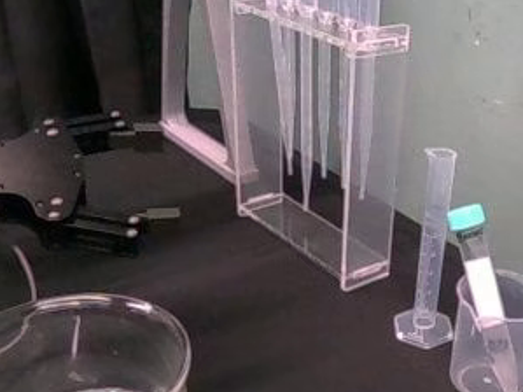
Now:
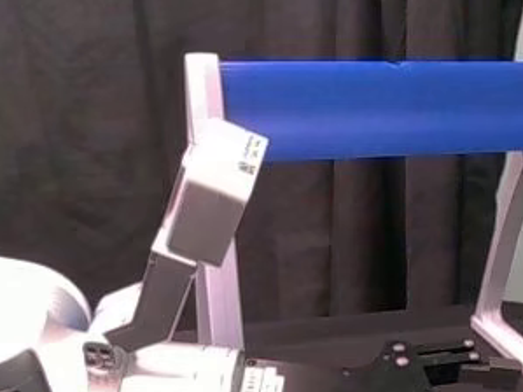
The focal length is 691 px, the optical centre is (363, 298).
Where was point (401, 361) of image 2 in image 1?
[51, 132]
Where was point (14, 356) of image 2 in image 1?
out of view
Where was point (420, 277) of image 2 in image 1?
[113, 95]
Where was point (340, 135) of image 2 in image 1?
out of view
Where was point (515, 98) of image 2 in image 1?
out of view
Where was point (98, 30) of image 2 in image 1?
out of view
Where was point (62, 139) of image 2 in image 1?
out of view
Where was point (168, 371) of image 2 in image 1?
out of view
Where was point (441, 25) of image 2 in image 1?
out of view
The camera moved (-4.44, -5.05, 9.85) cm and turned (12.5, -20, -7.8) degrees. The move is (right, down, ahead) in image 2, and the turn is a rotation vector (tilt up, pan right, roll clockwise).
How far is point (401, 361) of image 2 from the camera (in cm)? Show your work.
Same point in image 1: (51, 132)
Lens distortion: small
With the camera's turn undone = (51, 132) rotated by (-12.5, 20, 7.8) degrees = (328, 273)
Parallax in y = 273 − 361 = -88 px
Pixels from centre = 273 − 298 = -25 px
Depth = (focal length × move down − pixels from centre × move ahead) / parallax = (691 × (-5.05) − (-25) × 9.85) / (-88) = (-3489.55 − (-246.25)) / (-88) = -3243.3 / (-88) = 36.9 cm
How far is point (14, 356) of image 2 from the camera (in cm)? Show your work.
Same point in image 1: out of view, so can't triangulate
Depth ≈ 30.7 cm
